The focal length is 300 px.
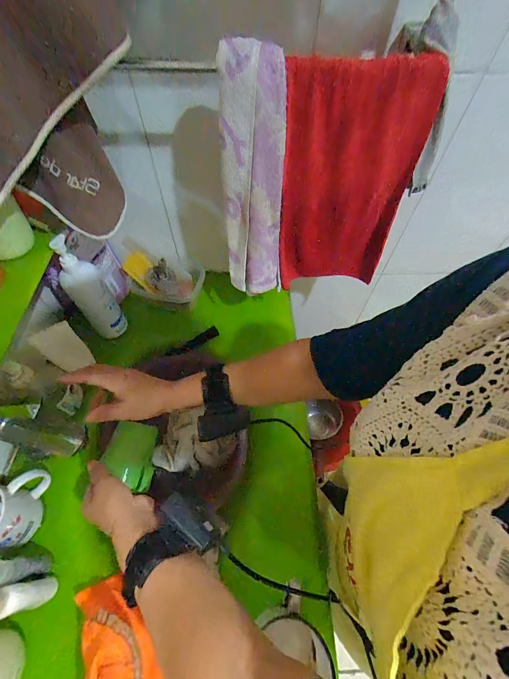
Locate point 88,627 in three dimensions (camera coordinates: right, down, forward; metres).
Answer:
(-0.194, 0.337, 0.349)

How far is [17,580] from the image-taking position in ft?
1.21

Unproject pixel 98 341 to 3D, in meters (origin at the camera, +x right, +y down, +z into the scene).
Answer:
(-0.303, 0.004, 0.581)

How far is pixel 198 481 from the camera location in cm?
54.2

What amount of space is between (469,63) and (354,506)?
57.9 centimetres

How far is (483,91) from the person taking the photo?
1.553 ft

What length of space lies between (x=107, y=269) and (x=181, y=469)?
42.9cm

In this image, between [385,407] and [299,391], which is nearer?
[385,407]

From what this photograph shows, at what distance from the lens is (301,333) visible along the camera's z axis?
1.04 meters

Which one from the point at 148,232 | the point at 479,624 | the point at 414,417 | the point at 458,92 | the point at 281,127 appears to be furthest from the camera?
the point at 148,232

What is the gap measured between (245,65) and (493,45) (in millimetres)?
350

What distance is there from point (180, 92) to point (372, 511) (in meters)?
0.56

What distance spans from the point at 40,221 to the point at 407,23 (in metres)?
0.57

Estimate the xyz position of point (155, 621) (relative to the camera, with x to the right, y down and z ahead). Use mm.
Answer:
(-88, 251, 266)

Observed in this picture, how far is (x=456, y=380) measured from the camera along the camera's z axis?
0.20 metres

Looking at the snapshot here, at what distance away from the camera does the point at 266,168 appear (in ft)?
1.33

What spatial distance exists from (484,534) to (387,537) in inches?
3.31

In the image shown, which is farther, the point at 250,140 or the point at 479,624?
the point at 250,140

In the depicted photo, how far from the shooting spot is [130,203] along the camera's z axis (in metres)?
0.59

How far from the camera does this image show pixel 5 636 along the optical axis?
0.38 meters

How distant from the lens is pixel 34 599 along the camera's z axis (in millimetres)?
374

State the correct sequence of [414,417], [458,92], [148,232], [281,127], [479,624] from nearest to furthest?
[479,624] → [414,417] → [281,127] → [458,92] → [148,232]

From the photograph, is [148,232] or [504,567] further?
[148,232]
